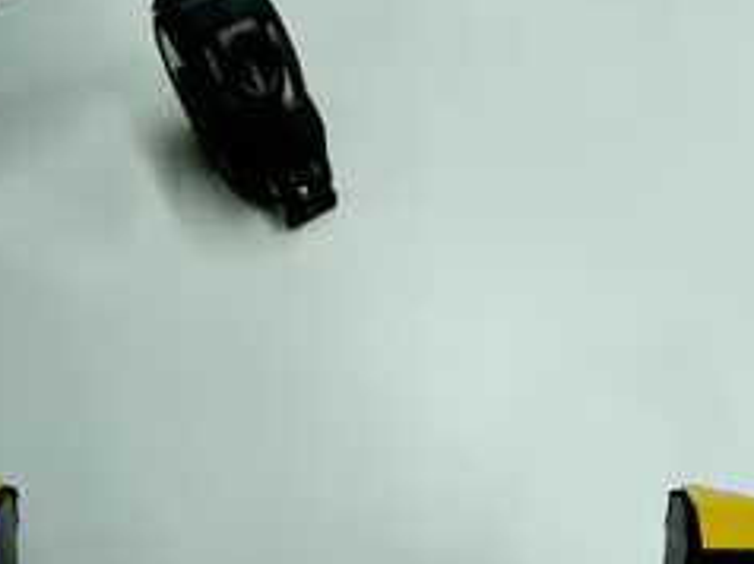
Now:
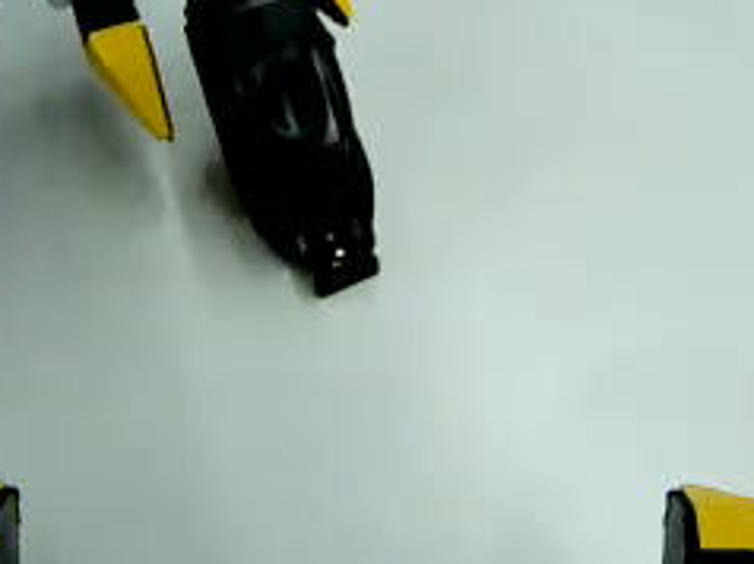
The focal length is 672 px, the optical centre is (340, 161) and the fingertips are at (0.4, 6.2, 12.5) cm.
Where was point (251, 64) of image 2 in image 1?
[219, 35]
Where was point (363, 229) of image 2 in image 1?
[321, 167]
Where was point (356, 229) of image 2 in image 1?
[315, 169]
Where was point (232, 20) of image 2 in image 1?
[198, 7]
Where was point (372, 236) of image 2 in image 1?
[328, 172]
